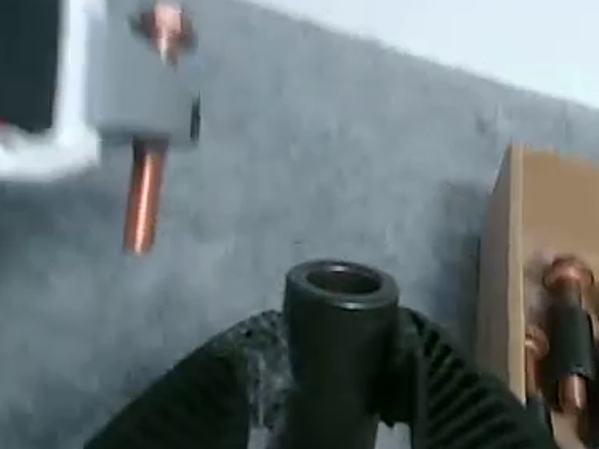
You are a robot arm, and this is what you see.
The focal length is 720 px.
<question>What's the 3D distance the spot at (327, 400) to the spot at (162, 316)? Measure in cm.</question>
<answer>17.8 cm.</answer>
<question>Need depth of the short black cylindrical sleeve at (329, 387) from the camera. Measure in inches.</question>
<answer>4.6 in.</answer>
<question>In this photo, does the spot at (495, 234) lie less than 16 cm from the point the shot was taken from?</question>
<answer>No.</answer>
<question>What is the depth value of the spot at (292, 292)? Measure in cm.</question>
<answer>11.6 cm.</answer>
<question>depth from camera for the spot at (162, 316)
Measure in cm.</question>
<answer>28.6 cm.</answer>
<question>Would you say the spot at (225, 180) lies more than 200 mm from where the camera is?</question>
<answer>Yes.</answer>
